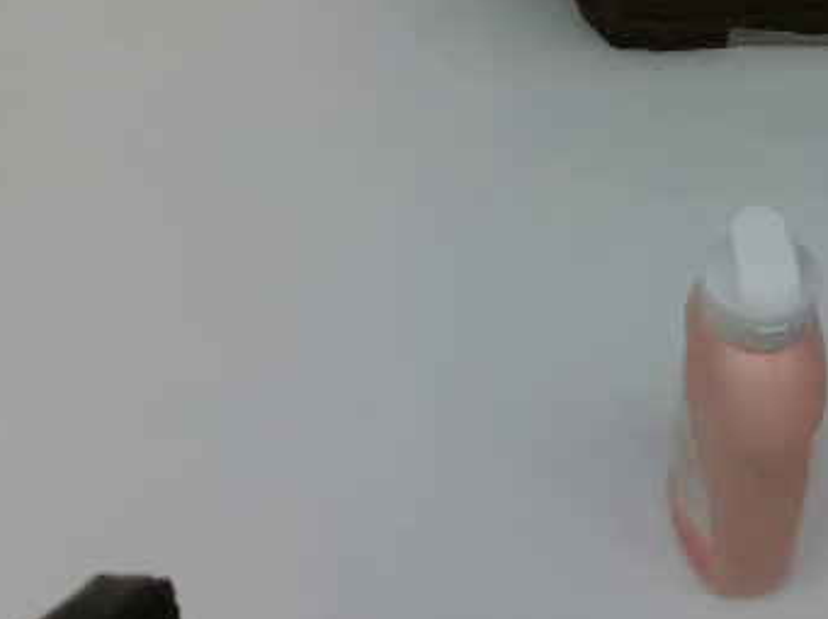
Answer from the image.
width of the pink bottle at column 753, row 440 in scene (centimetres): 4
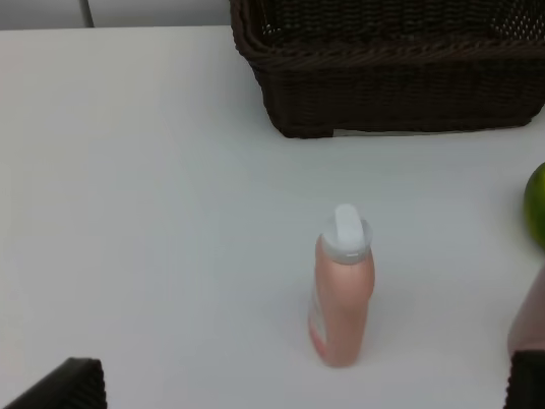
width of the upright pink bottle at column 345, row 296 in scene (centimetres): 3
